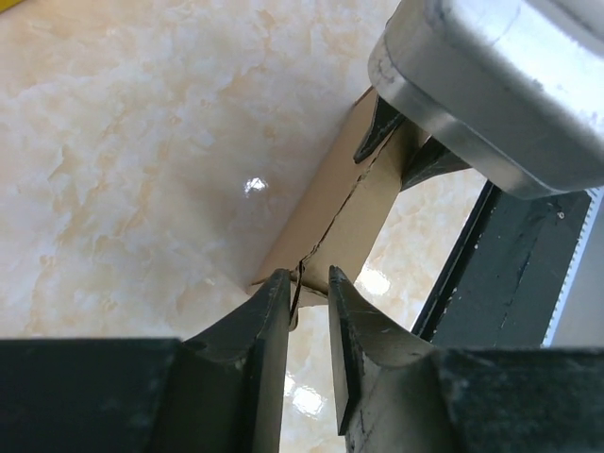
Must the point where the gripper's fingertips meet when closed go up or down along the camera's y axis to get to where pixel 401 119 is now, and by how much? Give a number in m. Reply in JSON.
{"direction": "up", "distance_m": 0.066}

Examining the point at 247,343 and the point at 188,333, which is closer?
the point at 247,343

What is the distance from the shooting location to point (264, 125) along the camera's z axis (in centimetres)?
32.0

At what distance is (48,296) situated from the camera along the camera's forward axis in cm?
24.5

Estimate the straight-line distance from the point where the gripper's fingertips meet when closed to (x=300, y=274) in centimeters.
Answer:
1.5

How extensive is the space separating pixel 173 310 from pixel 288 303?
0.169 m

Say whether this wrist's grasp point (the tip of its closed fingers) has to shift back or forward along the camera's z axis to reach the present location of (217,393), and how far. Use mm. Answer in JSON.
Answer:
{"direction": "back", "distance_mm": 99}

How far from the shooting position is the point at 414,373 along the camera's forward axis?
0.040 meters

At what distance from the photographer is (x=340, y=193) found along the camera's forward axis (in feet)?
0.630

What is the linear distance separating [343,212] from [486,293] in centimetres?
26.3

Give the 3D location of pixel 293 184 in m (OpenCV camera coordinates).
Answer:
(-0.011, -0.037, 0.320)

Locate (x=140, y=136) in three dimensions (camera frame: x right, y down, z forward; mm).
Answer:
(-129, -70, 283)

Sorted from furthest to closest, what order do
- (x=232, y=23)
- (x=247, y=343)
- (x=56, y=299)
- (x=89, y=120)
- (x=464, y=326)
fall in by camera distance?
(x=464, y=326), (x=232, y=23), (x=89, y=120), (x=56, y=299), (x=247, y=343)

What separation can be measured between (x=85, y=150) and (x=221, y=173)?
99 millimetres

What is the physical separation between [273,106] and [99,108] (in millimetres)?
137

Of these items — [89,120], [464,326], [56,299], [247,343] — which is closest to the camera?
[247,343]

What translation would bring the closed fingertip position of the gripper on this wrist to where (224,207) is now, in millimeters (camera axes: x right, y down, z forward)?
(-67, -35, 146)

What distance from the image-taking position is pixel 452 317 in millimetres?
348

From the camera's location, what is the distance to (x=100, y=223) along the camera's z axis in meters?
0.263

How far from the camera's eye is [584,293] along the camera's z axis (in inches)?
16.11

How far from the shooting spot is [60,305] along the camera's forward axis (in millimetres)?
246

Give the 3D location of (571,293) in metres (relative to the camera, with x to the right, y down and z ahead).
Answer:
(0.292, 0.074, 0.402)

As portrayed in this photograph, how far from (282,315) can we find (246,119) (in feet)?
0.783

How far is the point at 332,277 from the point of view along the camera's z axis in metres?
0.130

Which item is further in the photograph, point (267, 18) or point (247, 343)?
point (267, 18)

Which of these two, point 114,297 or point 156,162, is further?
point 156,162
